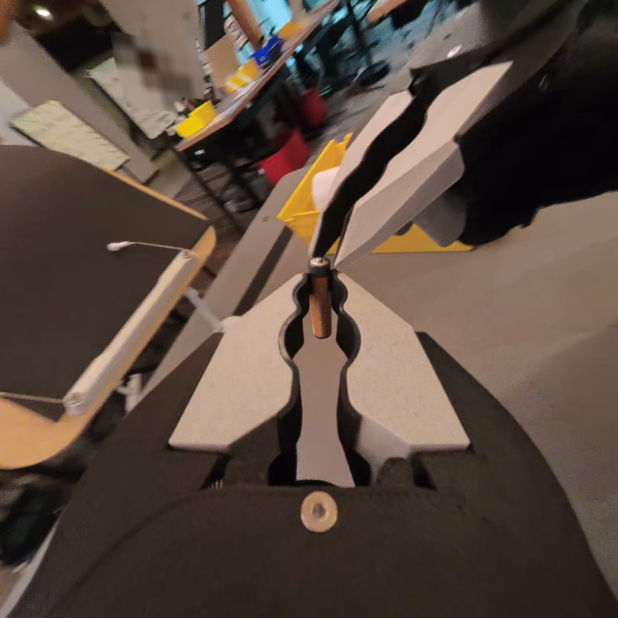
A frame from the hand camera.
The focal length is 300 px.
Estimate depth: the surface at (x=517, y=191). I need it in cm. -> 15.4 cm
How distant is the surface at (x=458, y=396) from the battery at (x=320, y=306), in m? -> 0.082 m
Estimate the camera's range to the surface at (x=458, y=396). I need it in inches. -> 2.8 in
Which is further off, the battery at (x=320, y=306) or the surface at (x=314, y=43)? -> the surface at (x=314, y=43)
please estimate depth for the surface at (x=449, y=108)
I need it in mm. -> 118 mm
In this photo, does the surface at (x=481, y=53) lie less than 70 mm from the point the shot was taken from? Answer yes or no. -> no
